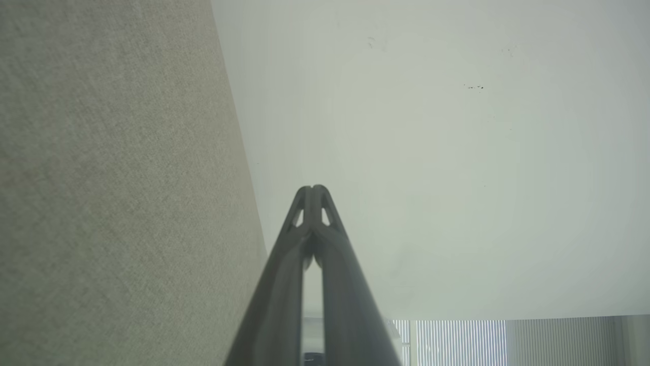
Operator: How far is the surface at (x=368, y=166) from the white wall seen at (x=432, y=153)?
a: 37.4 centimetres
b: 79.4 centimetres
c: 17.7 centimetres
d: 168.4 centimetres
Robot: c
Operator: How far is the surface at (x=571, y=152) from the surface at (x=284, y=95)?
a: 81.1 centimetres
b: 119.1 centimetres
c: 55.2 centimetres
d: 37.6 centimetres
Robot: a
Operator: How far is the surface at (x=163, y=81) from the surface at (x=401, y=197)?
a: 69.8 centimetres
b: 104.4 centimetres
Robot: a
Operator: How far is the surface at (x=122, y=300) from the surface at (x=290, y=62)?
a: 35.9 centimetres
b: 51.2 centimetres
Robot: b
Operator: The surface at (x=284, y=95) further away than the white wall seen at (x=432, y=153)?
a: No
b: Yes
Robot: a
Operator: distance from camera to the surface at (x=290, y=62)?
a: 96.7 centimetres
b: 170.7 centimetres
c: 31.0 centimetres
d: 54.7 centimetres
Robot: d
